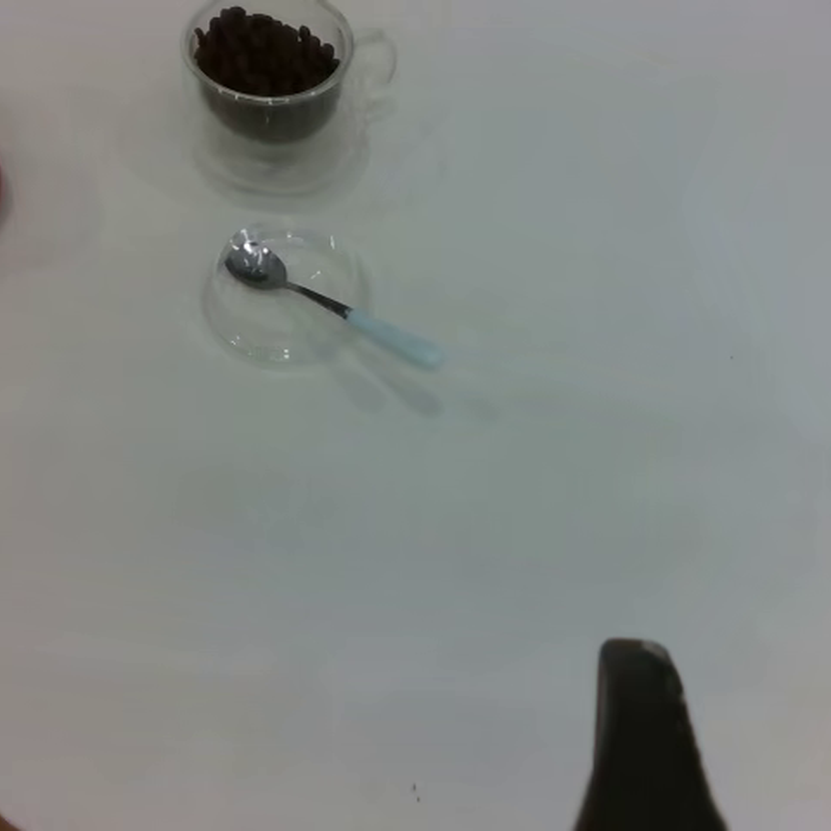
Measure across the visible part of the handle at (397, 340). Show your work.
True span ≈ 5.6 cm
Endpoints: (347, 315), (441, 362)
Span in the image = sqrt((441 - 347)^2 + (362 - 315)^2) = 105 px
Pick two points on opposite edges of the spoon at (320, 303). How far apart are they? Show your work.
True span ≈ 12.4 cm
Endpoints: (231, 251), (431, 367)
Span in the image = sqrt((431 - 231)^2 + (367 - 251)^2) = 231 px
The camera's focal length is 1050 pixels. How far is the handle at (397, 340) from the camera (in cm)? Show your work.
Distance = focal length * true span / span in the image = 1050 * 5.6 / 105 = 56.0 cm
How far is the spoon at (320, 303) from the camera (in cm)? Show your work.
Distance = focal length * true span / span in the image = 1050 * 12.4 / 231 = 56.4 cm
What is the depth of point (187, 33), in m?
0.547
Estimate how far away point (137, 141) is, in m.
0.604
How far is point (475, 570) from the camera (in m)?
0.494
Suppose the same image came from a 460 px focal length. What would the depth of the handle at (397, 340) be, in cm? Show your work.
Distance = focal length * true span / span in the image = 460 * 5.6 / 105 = 24.5 cm
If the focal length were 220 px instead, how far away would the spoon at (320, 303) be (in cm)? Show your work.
Distance = focal length * true span / span in the image = 220 * 12.4 / 231 = 11.8 cm
